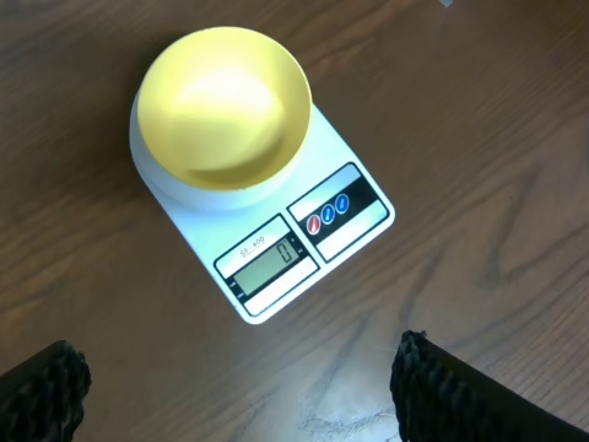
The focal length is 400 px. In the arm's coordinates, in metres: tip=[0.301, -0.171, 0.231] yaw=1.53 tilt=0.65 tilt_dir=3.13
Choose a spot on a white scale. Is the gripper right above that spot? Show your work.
White scale: at (317, 251)
Going straight down, the gripper lands at: (244, 320)
Gap right in the image ≈ 0.058 m
Gap up in the image ≈ 0.054 m
Image right, in the arm's axes = (cos(yaw), sin(yaw)) = (cos(1.53), sin(1.53)) = (0.041, 0.999)
Image up, in the arm's axes = (-sin(yaw), cos(yaw)) = (-0.999, 0.041)
Move = gap right × image right + gap up × image up = 0.058 × (0.041, 0.999) + 0.054 × (-0.999, 0.041) = (-0.052, 0.060) m
New position = tip + move = (0.301, -0.171) + (-0.052, 0.060) = (0.249, -0.111) m
Length of the move = √((-0.052)² + 0.060²) = 0.079 m
Lined up (within 0.02 m)? 0.079 ≥ 0.02, so no
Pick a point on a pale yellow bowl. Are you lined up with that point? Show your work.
Pale yellow bowl: at (226, 104)
Going straight down, the gripper lands at: (244, 320)
Gap right in the image ≈ -0.016 m
Gap up in the image ≈ 0.165 m
Image right, in the arm's axes = (cos(yaw), sin(yaw)) = (cos(1.53), sin(1.53)) = (0.041, 0.999)
Image up, in the arm's axes = (-sin(yaw), cos(yaw)) = (-0.999, 0.041)
Move = gap right × image right + gap up × image up = -0.016 × (0.041, 0.999) + 0.165 × (-0.999, 0.041) = (-0.165, -0.009) m
New position = tip + move = (0.301, -0.171) + (-0.165, -0.009) = (0.136, -0.180) m
Length of the move = √((-0.165)² + (-0.009)²) = 0.165 m
Lined up (within 0.02 m)? 0.165 ≥ 0.02, so no
